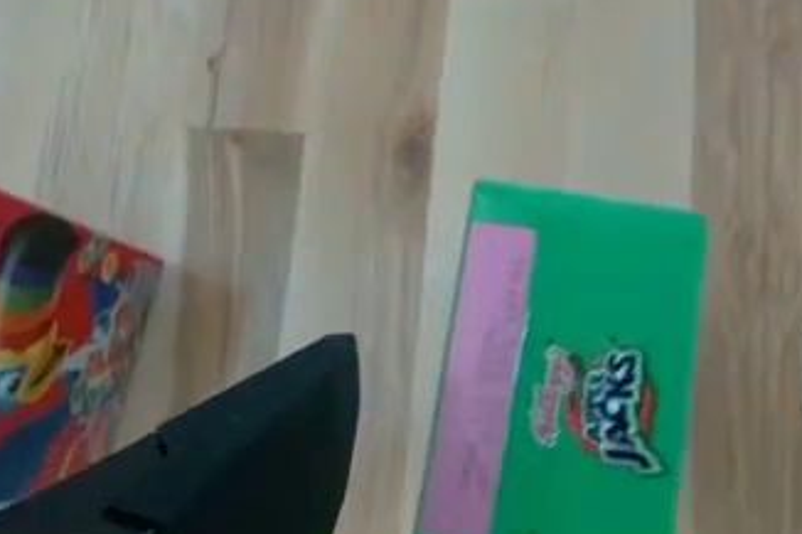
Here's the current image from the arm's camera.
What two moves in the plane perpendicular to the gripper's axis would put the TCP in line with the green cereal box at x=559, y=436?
2 millimetres left / 22 millimetres down
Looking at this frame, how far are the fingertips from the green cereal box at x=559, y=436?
27 millimetres
